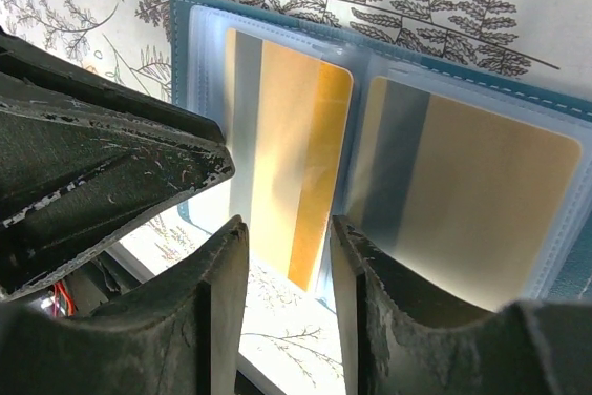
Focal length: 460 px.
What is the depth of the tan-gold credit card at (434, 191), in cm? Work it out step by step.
True size ≈ 5.6 cm
Endpoints: (355, 166), (549, 229)
Size in pixels = sqrt((549 - 355)^2 + (229 - 166)^2) = 204 px
Distance = focal length * true size / size in pixels = 460 * 5.6 / 204 = 12.6 cm
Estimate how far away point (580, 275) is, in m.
0.113
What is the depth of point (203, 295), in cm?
8.4
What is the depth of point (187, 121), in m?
0.162
